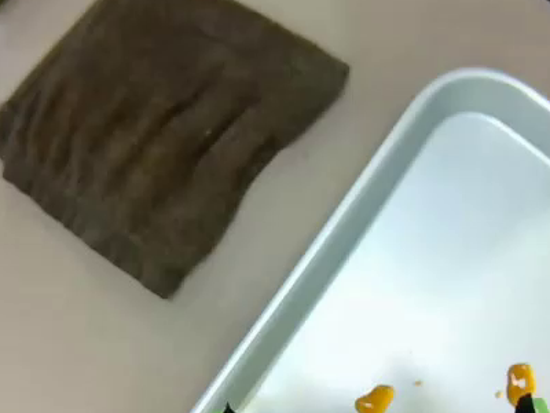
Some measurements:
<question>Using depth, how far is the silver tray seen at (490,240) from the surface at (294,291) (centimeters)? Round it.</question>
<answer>Estimated: 11 cm.</answer>
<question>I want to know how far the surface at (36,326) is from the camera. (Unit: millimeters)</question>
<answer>Its depth is about 244 mm.</answer>
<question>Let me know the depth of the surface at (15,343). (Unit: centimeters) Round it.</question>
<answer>24 cm from the camera.</answer>
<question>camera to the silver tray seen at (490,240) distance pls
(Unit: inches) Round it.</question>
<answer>Looks like 10 in.</answer>
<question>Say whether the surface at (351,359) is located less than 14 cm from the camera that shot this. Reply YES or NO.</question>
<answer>NO</answer>
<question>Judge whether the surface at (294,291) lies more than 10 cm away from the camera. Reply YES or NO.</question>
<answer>YES</answer>
